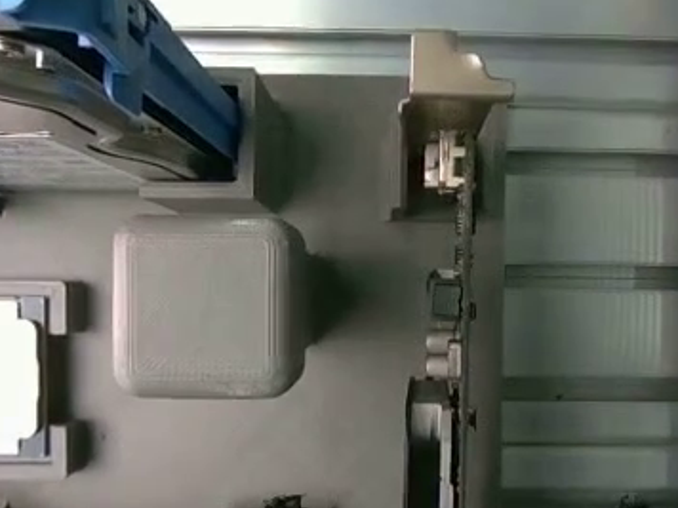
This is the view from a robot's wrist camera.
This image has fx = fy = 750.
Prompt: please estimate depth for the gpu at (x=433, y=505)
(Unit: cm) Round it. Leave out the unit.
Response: 18

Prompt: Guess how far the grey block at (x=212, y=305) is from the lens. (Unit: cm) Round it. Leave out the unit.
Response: 12

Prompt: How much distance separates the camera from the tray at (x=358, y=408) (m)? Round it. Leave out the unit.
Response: 0.26

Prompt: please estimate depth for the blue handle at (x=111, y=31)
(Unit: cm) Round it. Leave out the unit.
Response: 12

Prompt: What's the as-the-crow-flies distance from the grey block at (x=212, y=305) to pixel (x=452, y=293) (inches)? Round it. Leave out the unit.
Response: 3

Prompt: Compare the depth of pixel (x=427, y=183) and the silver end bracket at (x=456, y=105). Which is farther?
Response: pixel (x=427, y=183)

